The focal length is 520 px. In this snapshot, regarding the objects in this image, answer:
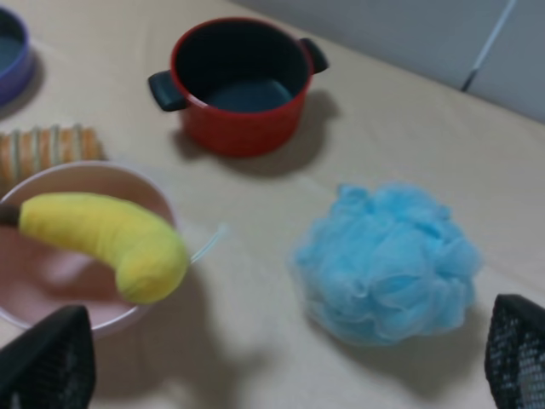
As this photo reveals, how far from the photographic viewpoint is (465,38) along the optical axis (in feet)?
1.994

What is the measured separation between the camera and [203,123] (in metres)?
0.518

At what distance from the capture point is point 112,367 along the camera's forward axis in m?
0.421

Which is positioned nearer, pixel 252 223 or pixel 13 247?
pixel 13 247

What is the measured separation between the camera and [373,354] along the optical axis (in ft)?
1.476

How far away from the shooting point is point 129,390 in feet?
1.354

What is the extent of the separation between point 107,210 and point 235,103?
0.801 feet

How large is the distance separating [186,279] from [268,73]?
27.2 cm

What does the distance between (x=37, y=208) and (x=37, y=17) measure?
351 millimetres

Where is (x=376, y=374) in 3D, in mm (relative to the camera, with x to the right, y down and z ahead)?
(86, 143, 441)

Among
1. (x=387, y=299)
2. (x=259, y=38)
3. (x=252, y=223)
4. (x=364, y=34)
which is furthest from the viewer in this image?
(x=364, y=34)

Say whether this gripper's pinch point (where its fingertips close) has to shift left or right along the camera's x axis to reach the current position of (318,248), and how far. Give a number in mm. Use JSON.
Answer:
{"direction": "right", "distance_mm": 33}

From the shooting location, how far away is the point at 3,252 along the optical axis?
1.380 ft

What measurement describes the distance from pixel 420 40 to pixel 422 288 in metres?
0.375

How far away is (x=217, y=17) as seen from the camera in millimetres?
674

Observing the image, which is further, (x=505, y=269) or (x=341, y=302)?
(x=505, y=269)

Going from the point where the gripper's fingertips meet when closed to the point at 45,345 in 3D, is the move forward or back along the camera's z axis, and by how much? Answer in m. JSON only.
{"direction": "back", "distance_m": 0.024}

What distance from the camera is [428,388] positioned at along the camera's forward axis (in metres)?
0.438

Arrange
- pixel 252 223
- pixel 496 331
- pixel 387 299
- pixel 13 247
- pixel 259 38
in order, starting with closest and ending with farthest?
pixel 496 331 → pixel 387 299 → pixel 13 247 → pixel 252 223 → pixel 259 38

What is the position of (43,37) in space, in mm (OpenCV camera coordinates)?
(-274, -199, 620)

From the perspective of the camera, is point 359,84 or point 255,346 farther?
point 359,84

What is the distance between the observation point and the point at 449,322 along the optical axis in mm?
407

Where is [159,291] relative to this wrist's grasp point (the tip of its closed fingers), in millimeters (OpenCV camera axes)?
(-72, 23, 196)

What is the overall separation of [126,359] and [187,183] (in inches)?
7.18

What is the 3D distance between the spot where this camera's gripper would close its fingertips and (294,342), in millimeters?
340

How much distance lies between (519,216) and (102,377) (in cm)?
43.3

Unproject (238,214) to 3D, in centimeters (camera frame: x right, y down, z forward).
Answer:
(-3.6, 0.9, 51.4)
